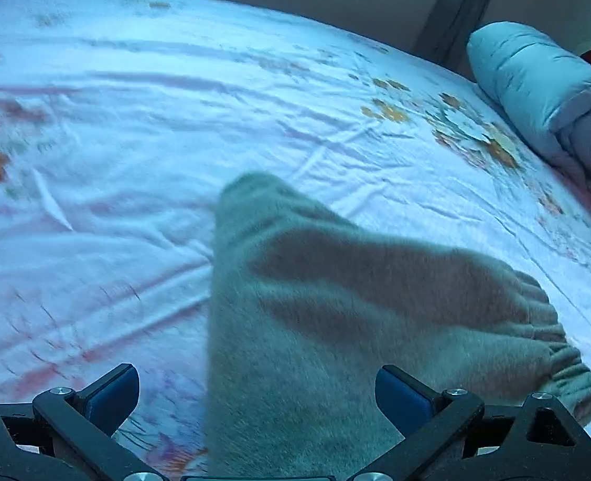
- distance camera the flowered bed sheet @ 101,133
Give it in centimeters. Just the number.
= 35.8
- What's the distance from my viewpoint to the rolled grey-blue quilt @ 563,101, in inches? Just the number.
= 28.7
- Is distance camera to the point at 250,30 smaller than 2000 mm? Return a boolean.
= true
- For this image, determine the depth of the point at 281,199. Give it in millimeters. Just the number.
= 260
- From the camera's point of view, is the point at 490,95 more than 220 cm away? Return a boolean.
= false
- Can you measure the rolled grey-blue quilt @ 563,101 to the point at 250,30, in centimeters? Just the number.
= 74.1
